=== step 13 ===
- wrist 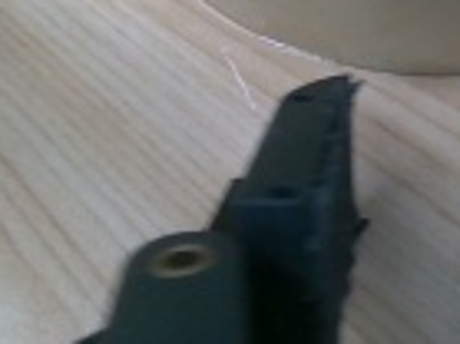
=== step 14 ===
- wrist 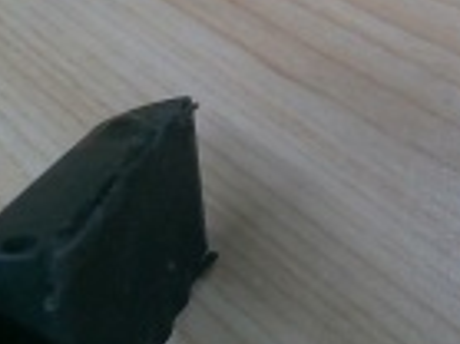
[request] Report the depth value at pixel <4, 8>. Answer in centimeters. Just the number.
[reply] 13.3
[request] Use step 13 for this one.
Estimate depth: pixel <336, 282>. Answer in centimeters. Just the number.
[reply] 7.6
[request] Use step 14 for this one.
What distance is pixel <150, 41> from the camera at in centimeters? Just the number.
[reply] 12.4
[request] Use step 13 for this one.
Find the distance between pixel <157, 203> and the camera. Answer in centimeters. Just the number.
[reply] 11.9
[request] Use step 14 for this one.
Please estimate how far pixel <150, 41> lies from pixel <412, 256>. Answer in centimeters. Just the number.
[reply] 5.6
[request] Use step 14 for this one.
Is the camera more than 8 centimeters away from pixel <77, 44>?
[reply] yes
